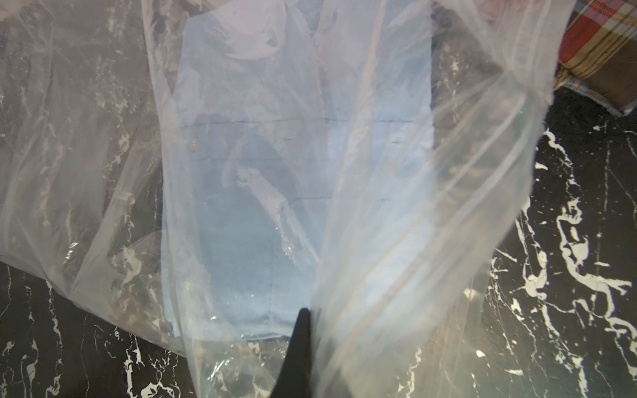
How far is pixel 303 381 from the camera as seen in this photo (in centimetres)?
6.1

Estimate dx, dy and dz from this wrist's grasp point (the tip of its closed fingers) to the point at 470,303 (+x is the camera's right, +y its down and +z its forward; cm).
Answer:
(15.4, 4.9, 12.2)

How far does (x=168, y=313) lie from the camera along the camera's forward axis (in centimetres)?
25.9

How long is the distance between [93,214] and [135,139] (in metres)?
0.106

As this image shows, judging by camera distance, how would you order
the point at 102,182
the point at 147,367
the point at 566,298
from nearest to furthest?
the point at 566,298
the point at 147,367
the point at 102,182

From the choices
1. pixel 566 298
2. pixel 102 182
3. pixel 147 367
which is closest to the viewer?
pixel 566 298

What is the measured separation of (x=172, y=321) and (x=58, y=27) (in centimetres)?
43.3

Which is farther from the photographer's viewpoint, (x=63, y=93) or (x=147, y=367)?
(x=63, y=93)

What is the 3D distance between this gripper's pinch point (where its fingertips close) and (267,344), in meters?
0.182

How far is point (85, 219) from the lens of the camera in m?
0.288

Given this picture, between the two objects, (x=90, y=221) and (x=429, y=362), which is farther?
(x=90, y=221)

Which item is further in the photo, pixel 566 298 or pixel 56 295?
pixel 56 295

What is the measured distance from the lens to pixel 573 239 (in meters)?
0.209

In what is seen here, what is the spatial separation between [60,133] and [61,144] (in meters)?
0.015

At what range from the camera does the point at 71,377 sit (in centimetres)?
27.2

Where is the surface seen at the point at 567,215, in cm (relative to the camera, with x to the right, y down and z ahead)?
(24.3, 1.8, 21.2)

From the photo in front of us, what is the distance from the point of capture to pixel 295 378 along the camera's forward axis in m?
0.061

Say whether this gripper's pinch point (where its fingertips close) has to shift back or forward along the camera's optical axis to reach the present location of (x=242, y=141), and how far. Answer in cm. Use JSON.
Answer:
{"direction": "forward", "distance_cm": 12.6}

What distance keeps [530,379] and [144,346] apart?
402mm

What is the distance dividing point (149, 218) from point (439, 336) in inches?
13.69

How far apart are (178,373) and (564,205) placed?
0.435 meters

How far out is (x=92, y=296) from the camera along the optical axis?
10.91 inches

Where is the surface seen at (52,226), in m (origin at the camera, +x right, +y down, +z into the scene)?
(-0.343, 0.039, 0.292)

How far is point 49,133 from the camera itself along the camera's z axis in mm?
309

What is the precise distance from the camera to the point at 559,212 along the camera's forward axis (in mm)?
213

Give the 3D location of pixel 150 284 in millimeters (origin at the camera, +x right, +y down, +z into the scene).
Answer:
(-196, 101, 267)

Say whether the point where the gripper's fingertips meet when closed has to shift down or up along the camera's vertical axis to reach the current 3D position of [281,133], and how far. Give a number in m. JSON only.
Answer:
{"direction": "up", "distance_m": 0.105}
